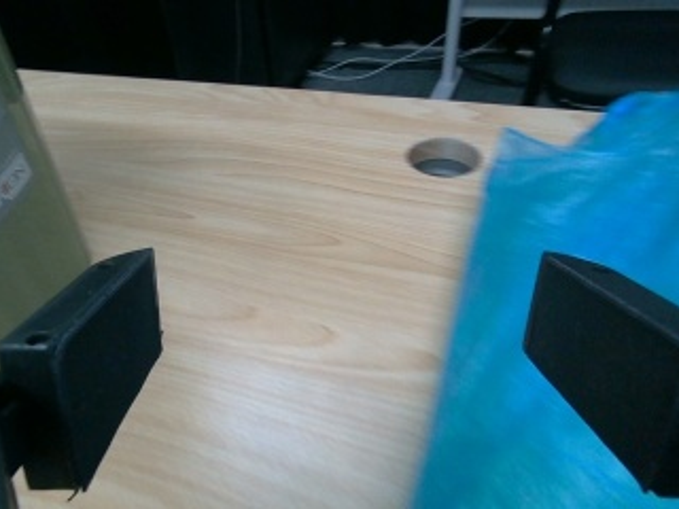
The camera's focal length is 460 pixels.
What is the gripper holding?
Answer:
Nothing; its jaws are open
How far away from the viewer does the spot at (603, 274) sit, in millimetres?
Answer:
roughly 89 millimeters
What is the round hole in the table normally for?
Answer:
Passing cables through
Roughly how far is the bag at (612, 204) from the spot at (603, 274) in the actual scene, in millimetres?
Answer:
roughly 200 millimeters
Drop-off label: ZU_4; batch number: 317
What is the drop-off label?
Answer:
The drop-off label is ZU_4.
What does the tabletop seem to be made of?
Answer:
Light wood or wood laminate
